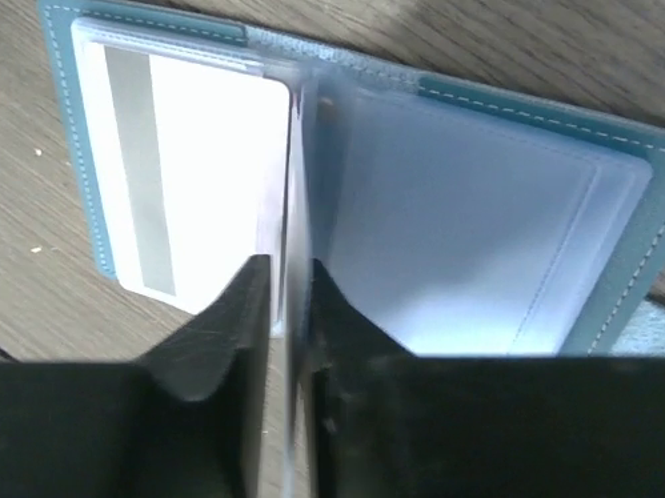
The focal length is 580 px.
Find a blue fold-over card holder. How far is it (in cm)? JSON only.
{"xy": [489, 205], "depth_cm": 12.6}
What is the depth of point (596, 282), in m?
0.129
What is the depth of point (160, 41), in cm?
14.0
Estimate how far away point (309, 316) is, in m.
0.104
